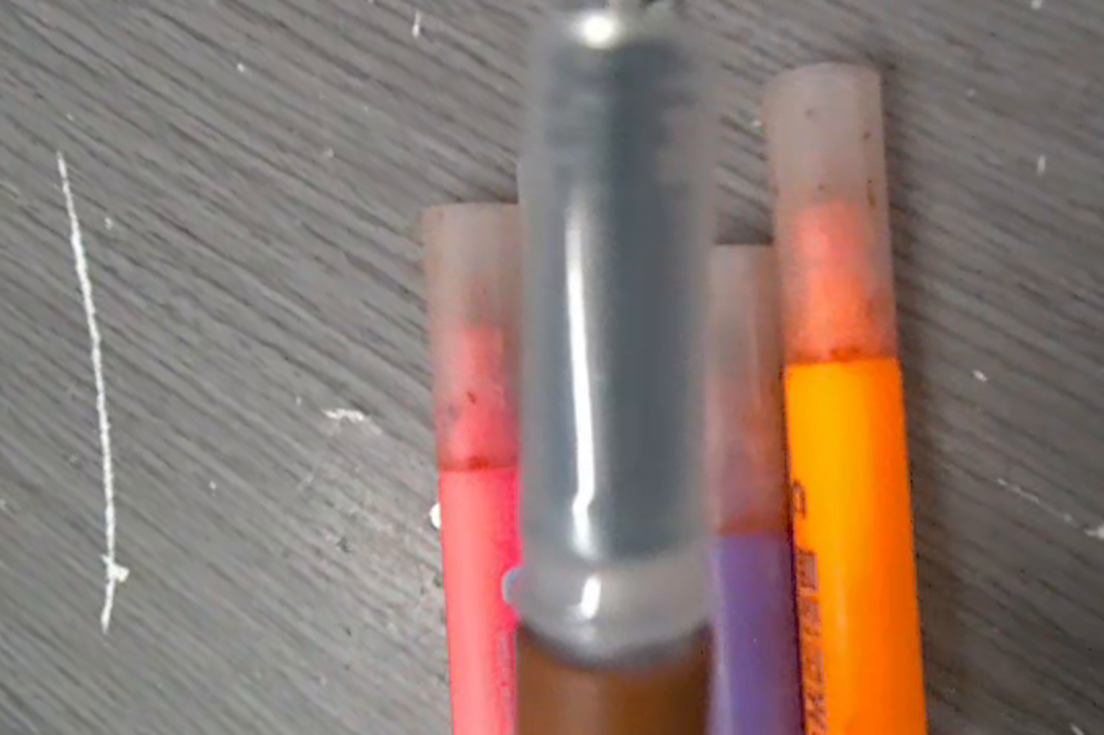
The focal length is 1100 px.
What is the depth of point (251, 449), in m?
0.18
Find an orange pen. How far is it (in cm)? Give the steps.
Location: (855, 719)
Edge pixels: (798, 631), (921, 623)
Apparent size = sqrt((921 - 798)**2 + (631 - 623)**2) = 123 px
True size ~ 1.5 cm
Depth = focal length * true size / apparent size = 1100 * 1.5 / 123 = 13.4 cm
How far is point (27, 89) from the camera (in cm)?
20.0
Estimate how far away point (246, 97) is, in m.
0.18
